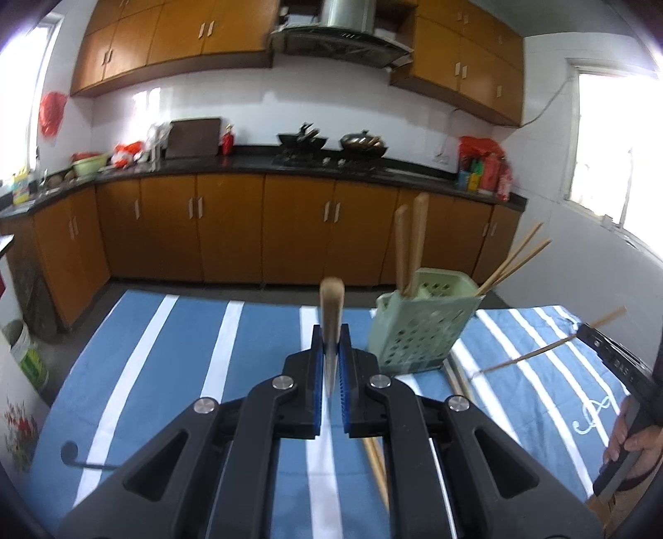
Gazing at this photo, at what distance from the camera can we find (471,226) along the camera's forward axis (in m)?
1.56

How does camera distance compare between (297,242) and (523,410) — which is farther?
(297,242)

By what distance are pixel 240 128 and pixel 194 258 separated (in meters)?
0.96

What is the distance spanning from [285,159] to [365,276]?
90.0 centimetres

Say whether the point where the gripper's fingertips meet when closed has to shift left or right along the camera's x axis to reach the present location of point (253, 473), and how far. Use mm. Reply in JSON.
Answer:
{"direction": "left", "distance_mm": 16}

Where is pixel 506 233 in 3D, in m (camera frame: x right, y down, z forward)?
(1.386, -0.294, 1.652)

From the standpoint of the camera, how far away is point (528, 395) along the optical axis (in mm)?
293

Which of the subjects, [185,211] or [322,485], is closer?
[322,485]

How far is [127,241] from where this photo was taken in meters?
1.21

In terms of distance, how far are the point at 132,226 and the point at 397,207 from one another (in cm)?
160.9

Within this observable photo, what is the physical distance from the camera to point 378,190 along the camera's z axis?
4.448 feet

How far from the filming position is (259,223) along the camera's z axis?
4.375 ft

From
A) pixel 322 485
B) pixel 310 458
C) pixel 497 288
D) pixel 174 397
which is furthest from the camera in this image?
pixel 497 288

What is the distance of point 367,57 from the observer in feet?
4.12

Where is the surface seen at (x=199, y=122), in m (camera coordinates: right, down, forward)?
(-0.920, -1.043, 1.390)

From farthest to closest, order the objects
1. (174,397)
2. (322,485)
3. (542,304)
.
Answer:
(542,304)
(174,397)
(322,485)

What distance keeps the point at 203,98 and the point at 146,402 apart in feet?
6.33

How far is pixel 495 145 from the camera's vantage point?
65.46 inches

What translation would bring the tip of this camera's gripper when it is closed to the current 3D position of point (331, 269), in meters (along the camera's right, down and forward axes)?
(0.002, -0.042, 1.431)

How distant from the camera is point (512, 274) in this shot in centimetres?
171.0

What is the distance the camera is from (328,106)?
61.14 inches

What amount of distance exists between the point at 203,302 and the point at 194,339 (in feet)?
0.31

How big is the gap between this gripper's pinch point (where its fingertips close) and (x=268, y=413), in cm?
7.4

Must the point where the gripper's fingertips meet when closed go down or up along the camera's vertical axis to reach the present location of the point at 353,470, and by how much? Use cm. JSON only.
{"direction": "down", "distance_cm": 17.7}

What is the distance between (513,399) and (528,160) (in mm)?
2059

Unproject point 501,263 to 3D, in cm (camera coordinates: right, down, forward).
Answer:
(142.1, -6.5, 178.6)

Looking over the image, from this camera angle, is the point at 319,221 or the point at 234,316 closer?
the point at 234,316
